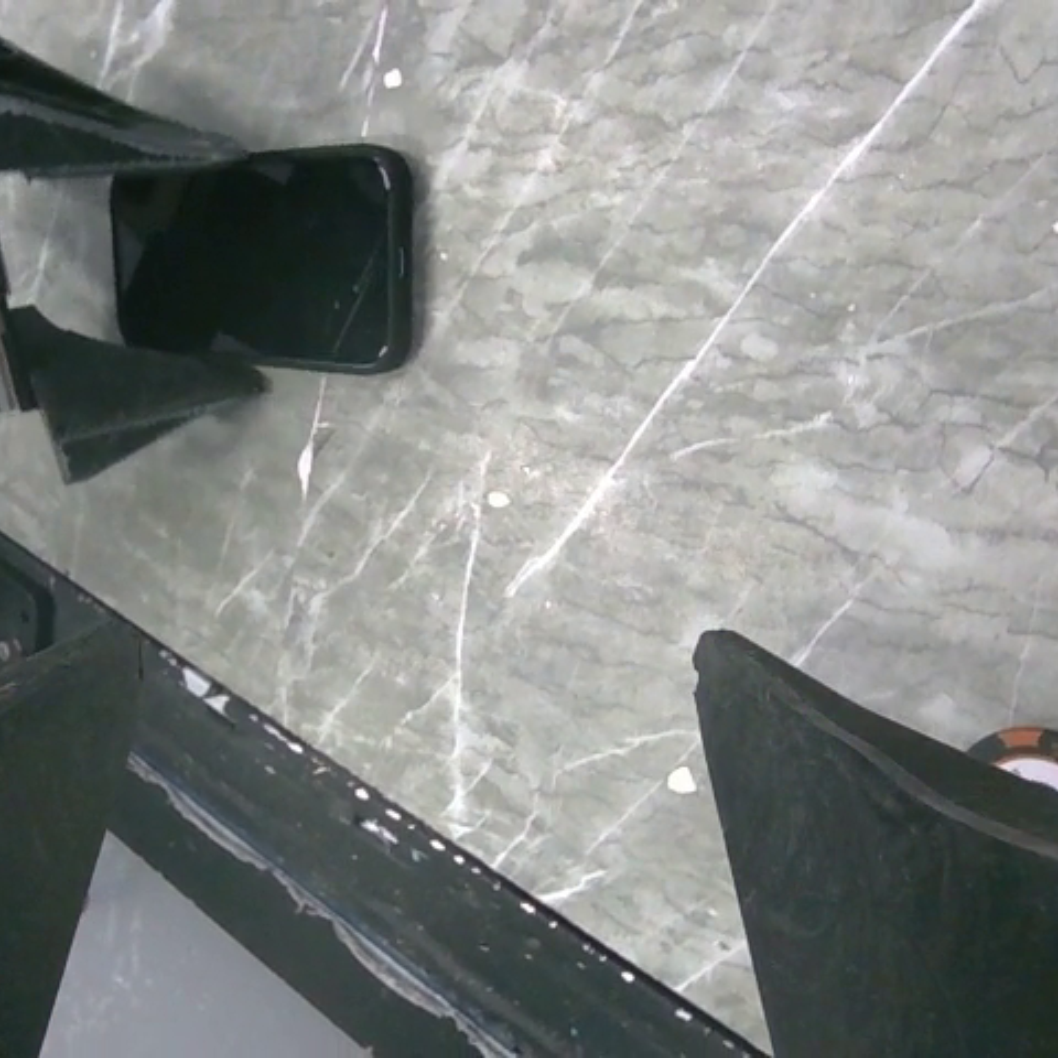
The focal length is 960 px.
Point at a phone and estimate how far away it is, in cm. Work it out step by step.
Location: (265, 241)
Edges: (262, 153), (262, 364)
Apparent size = 364 - 153 = 211 px
Actual size: about 7.5 cm
Depth = focal length * actual size / apparent size = 960 * 7.5 / 211 = 34.1 cm
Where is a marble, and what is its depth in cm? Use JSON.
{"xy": [882, 386], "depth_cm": 24.3}
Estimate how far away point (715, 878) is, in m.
0.30
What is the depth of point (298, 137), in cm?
34.1
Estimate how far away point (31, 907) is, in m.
0.11
